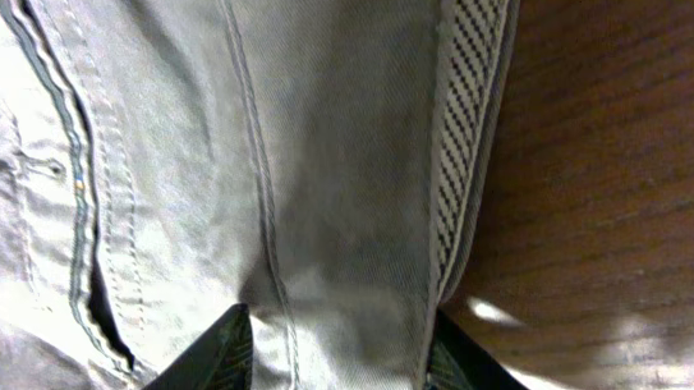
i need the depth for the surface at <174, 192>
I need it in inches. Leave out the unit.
4

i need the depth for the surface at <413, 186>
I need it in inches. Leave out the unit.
3

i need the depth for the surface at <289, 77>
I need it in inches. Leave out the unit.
3

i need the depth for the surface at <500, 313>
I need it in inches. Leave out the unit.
3

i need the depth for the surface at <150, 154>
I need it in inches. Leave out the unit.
4

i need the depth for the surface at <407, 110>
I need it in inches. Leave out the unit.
3

